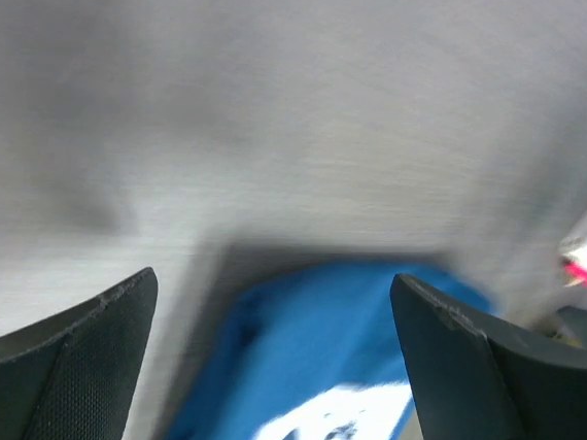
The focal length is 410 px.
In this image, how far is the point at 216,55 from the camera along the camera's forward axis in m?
0.14

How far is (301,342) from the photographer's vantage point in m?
0.21

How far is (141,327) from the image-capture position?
5.00 inches

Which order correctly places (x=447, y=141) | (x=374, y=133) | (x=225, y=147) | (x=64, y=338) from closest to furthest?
(x=64, y=338) → (x=225, y=147) → (x=374, y=133) → (x=447, y=141)

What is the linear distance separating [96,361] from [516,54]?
0.26m

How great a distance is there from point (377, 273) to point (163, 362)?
12.9 centimetres

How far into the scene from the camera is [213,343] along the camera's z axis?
220 millimetres

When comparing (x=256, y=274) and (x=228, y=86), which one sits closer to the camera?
(x=228, y=86)

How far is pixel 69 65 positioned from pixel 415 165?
179 mm

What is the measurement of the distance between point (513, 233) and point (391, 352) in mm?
178

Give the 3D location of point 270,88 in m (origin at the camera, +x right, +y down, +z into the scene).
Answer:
(-0.009, -0.051, 0.157)

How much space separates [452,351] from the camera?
97 millimetres

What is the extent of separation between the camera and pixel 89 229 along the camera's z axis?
147 millimetres

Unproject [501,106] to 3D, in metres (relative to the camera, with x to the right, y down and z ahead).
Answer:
(0.127, -0.070, 0.249)

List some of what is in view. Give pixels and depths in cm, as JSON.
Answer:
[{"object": "blue shirt", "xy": [316, 375], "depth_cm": 23.0}]

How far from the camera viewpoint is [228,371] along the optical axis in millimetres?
202

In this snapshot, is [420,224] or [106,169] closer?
[106,169]

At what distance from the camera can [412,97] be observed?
7.99 inches
